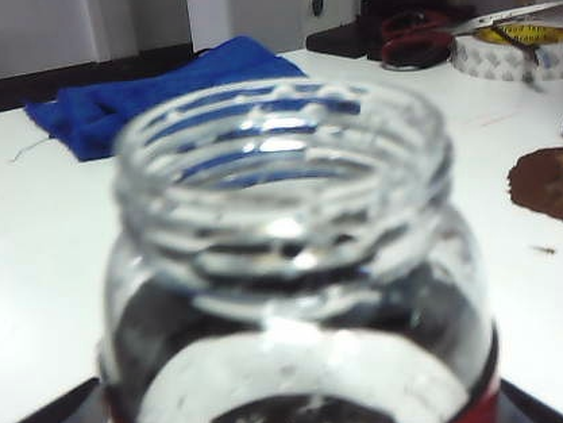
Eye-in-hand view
1. camera to the spot at pixel 64,211 distance pls
Use cm. Just the number.
36.1
2. Pick the nearer of the spot at pixel 498,357 and the spot at pixel 35,3.
spot at pixel 498,357
3. From where this photo was taken, how far away is the spot at pixel 83,320? Use cm. Just the number.
26.7
